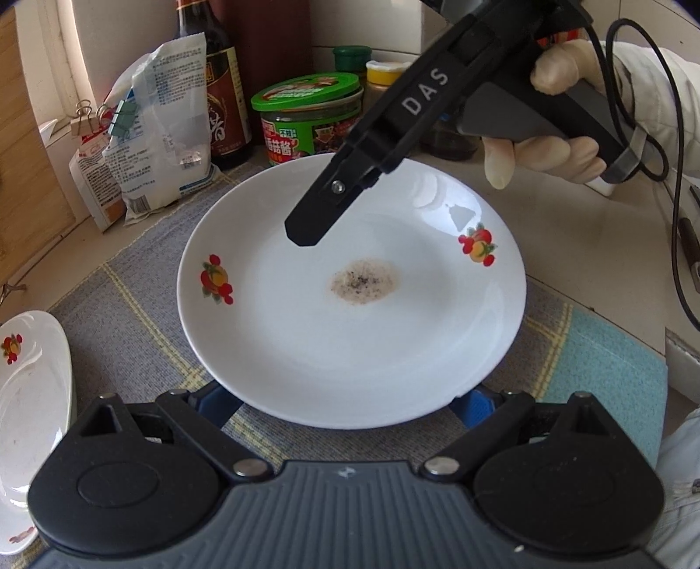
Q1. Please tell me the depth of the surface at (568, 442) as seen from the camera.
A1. Somewhere near 58 mm.

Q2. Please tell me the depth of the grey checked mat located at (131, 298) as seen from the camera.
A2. Somewhere near 201 mm.

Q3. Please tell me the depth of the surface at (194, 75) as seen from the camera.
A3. Somewhere near 215 mm.

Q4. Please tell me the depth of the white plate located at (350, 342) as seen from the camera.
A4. Somewhere near 159 mm.

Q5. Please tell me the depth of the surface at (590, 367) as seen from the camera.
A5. Somewhere near 153 mm.

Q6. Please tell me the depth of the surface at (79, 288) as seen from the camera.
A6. Somewhere near 211 mm.

